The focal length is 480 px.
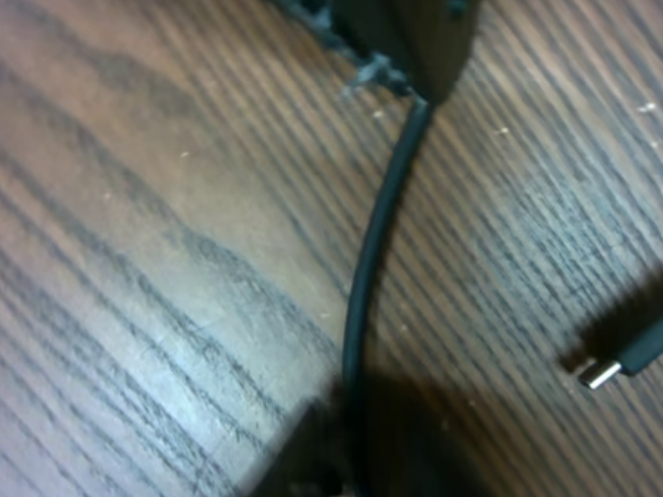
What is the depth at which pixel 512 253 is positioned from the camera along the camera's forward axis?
0.09 m

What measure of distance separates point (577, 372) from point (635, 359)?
12 millimetres

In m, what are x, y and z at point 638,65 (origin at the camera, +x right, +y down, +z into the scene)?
(0.057, -0.034, 0.083)

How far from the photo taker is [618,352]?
0.08m

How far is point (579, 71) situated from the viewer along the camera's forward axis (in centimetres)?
8.5

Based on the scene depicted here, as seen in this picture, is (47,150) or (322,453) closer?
(322,453)

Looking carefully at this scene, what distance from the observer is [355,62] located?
94mm

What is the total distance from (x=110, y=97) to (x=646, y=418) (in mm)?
127

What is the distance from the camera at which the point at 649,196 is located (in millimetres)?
84

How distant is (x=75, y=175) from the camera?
107 mm

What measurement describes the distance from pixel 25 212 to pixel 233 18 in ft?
0.20

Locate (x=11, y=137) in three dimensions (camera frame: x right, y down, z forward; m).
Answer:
(-0.069, -0.024, 0.110)

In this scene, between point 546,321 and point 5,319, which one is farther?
point 5,319

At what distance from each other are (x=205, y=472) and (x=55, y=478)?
36mm

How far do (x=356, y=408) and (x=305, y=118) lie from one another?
0.196 feet

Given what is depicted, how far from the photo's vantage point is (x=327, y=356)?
0.10m

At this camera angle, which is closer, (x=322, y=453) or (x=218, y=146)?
(x=322, y=453)

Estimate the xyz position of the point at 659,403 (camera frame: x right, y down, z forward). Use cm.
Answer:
(6.4, 3.0, 8.6)

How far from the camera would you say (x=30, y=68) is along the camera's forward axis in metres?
0.11

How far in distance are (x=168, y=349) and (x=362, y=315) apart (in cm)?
4.3

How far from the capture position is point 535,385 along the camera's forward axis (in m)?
0.09
